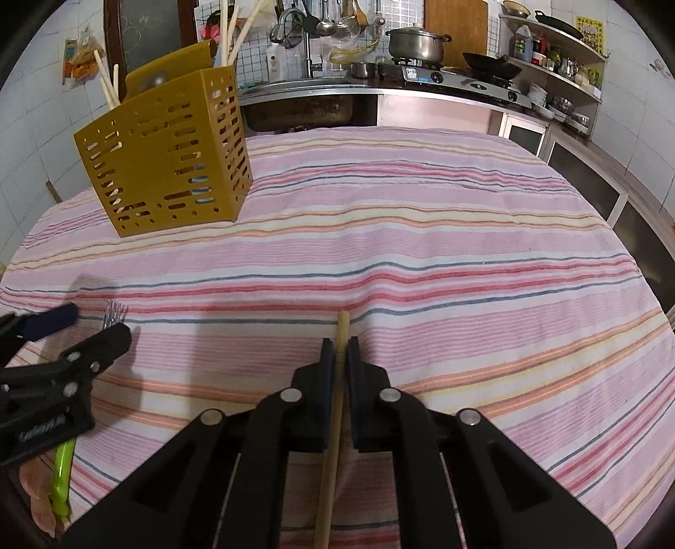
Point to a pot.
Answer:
(416, 42)

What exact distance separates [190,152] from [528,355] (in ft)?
0.85

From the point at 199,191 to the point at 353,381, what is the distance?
7.28 inches

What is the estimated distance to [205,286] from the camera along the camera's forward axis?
15.2 centimetres

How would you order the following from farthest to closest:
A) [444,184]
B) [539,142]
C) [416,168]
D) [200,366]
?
1. [539,142]
2. [416,168]
3. [444,184]
4. [200,366]

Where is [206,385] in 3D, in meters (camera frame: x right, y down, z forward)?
(-0.067, 0.054, 0.111)

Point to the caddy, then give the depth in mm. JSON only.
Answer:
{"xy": [168, 156], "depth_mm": 153}

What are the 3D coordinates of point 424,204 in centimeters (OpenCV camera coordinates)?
(7.0, -6.0, 20.0)

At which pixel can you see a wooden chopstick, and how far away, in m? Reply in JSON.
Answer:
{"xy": [343, 325], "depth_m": 0.131}

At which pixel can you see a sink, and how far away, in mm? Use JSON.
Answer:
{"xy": [304, 91], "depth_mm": 702}

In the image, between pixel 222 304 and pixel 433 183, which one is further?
pixel 433 183

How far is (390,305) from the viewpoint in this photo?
5.48 inches

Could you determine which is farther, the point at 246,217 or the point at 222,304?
the point at 246,217

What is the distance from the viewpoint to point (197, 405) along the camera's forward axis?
0.340 ft

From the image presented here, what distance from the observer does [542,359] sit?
0.351 ft

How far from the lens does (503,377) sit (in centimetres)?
10.6

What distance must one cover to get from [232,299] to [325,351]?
7.1 centimetres

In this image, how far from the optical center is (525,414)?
0.09 meters

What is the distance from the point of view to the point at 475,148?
28.8 centimetres

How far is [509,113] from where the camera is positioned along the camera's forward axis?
0.78 m

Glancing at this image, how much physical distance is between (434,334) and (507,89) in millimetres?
1332
